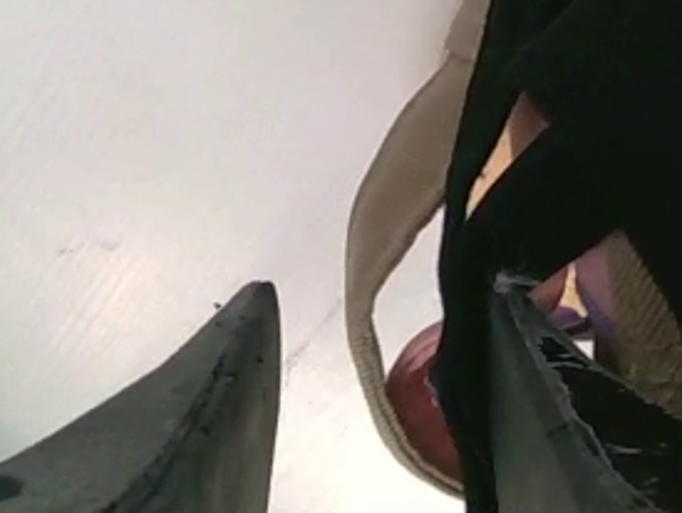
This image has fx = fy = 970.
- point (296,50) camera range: 334 mm
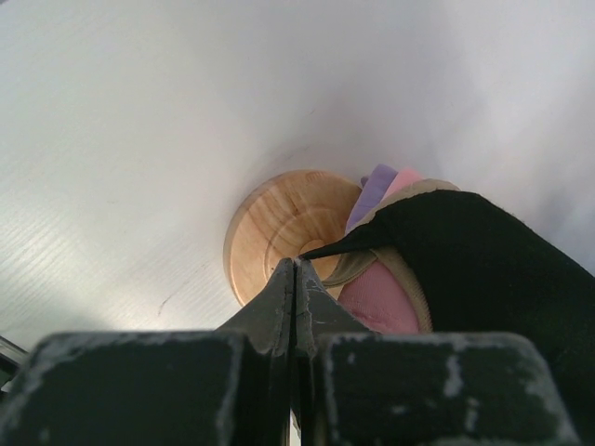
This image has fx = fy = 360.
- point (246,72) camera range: 290 mm
